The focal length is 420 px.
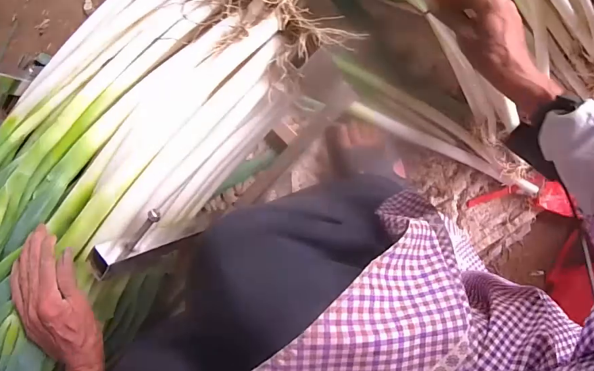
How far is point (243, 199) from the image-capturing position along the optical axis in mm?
772

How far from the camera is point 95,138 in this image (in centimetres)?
42.8

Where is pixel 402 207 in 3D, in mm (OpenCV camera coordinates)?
(118, 25, 457)

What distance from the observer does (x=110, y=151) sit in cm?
41.8

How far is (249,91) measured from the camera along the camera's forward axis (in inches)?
16.50

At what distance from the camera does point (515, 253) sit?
710 millimetres

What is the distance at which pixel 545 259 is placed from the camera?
70.2 centimetres

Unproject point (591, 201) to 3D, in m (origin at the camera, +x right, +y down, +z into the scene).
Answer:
(0.254, 0.015, 0.297)

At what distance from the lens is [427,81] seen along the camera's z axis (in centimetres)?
70.3

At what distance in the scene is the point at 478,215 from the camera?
0.716 meters

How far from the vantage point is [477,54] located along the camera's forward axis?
13.59 inches
